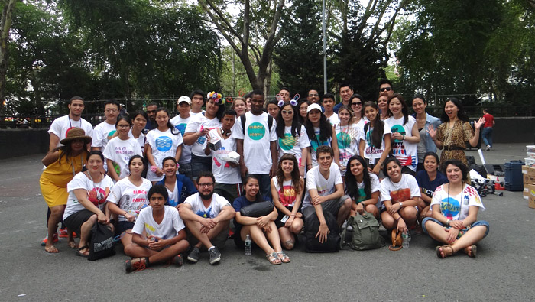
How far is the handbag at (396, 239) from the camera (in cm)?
496.1
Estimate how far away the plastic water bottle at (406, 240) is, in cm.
495.9
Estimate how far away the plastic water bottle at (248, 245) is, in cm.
487.1
